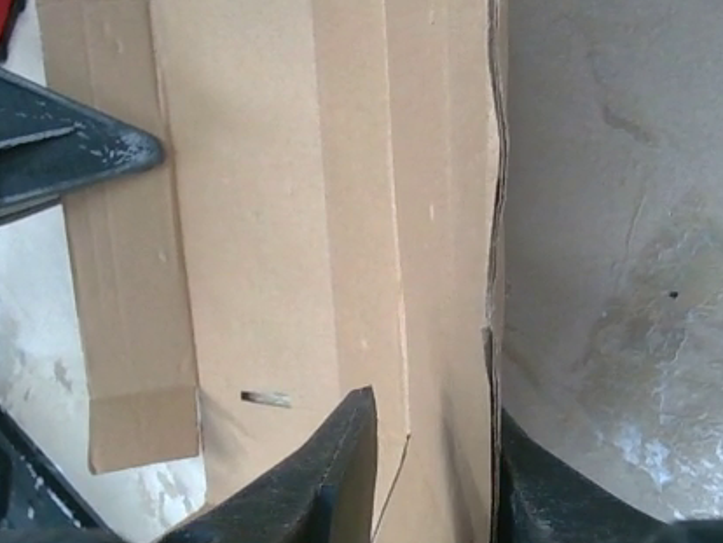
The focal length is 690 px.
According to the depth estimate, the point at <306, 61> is 266 mm from the camera.
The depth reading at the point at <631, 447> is 196 mm.
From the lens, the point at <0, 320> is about 500 mm away.
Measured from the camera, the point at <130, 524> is 406 mm away.
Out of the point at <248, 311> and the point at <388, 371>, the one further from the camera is the point at <248, 311>.
